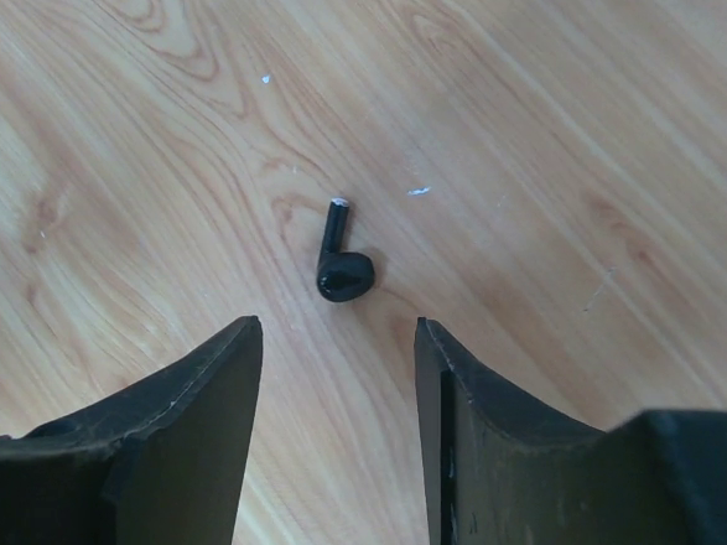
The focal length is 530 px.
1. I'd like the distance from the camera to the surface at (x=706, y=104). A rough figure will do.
13 cm
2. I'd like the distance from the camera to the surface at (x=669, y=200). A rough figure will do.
14 cm
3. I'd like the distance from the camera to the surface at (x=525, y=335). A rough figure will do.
16 cm
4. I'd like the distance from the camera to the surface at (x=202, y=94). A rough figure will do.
18 cm
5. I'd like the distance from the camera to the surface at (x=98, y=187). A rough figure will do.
20 cm
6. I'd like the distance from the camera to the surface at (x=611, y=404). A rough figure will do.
15 cm
